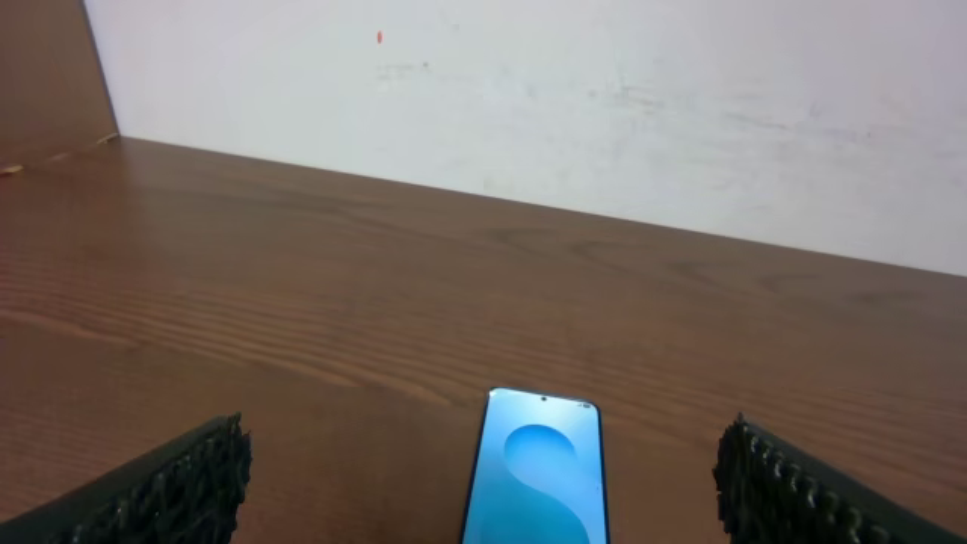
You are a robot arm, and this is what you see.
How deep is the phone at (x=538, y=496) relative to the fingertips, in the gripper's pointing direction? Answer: 112 mm.
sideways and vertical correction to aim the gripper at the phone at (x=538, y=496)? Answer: Right by 28 mm / down by 151 mm.
